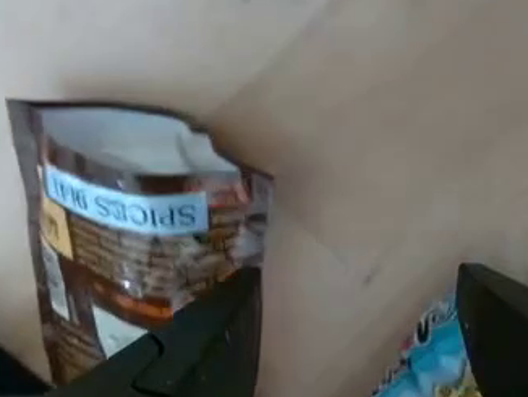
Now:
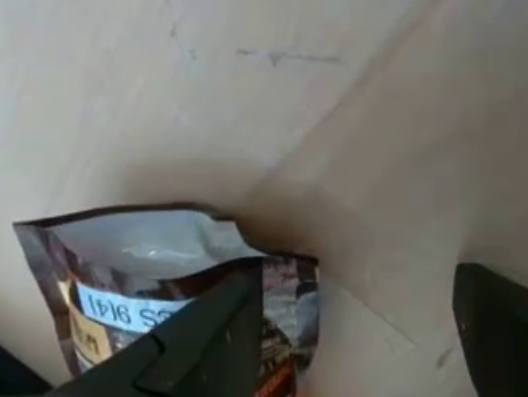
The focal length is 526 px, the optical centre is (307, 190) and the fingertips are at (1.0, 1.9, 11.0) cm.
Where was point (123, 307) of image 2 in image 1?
[82, 192]
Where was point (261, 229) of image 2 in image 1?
[227, 142]
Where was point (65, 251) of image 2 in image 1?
[47, 136]
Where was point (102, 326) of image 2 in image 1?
[63, 209]
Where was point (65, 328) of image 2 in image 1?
[35, 214]
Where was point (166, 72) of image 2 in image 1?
[141, 2]
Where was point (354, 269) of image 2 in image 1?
[299, 192]
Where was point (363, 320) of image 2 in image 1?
[304, 241]
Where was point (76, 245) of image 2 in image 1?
[59, 132]
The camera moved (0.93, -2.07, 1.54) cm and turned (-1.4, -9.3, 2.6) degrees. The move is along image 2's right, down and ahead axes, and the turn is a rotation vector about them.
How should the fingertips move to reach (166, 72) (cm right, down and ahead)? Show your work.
In image 1: (141, 2)
Lens distortion: small
Corrected for the turn = (141, 2) rotated by (1.4, 9.3, -2.6) degrees = (222, 0)
Shift in y = 0 - 72 = -72 px
Pixels from centre = 0 - 190 = -190 px
Depth = (focal length · move down - pixels from centre · move ahead) / shift = (526 · (-2.07) - (-190) · 1.54) / (-72) = (-1088.82 - (-292.6)) / (-72) = -796.22 / (-72) = 11.1 cm
Right of the camera = (x - centre x) · depth / focal length = (166 - 307) · 11.1 / 526 = -3.0 cm
Down from the camera = (y - centre y) · depth / focal length = (72 - 190) · 11.1 / 526 = -2.5 cm
Offset = (right, down, depth) - fingertips = (-3.0, -2.5, 11.1) - (1.0, 1.9, 11.0) = (-4.0, -4.4, 0.1) cm
If I closed now, would that point be between the fingertips? no
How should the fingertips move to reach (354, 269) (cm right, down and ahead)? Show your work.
In image 1: (299, 192)
Lens distortion: small
Corrected for the turn = (299, 192) rotated by (1.4, 9.3, -2.6) degrees = (385, 177)
Shift in y = 177 - 269 = -92 px
Pixels from centre = 177 - 190 = -13 px
Depth = (focal length · move down - pixels from centre · move ahead) / shift = (526 · (-2.07) - (-13) · 1.54) / (-92) = (-1088.82 - (-20.02)) / (-92) = -1068.8 / (-92) = 11.6 cm
Right of the camera = (x - centre x) · depth / focal length = (354 - 307) · 11.6 / 526 = 1.0 cm
Down from the camera = (y - centre y) · depth / focal length = (269 - 190) · 11.6 / 526 = 1.7 cm
Offset = (right, down, depth) - fingertips = (1.0, 1.7, 11.6) - (1.0, 1.9, 11.0) = (0.0, -0.2, 0.6) cm
If I closed now, would that point be between the fingertips? maybe
